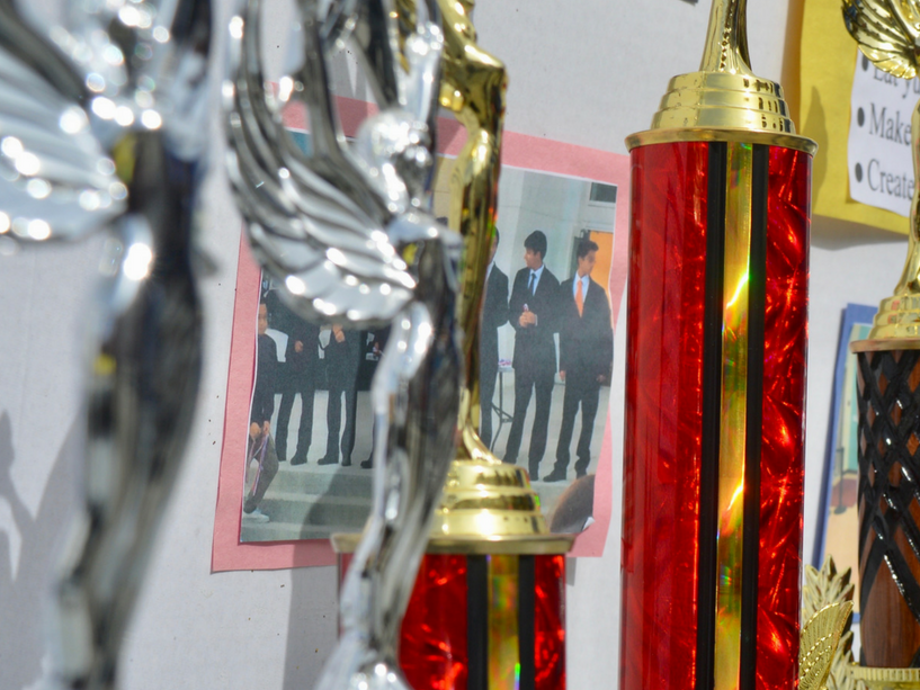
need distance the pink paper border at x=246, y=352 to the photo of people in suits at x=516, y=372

Approximately 4.4 in.

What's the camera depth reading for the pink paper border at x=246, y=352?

It's 34.6 in away.

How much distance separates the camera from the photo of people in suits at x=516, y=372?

37.7 in, roughly.

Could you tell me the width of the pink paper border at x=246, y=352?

7.6 in

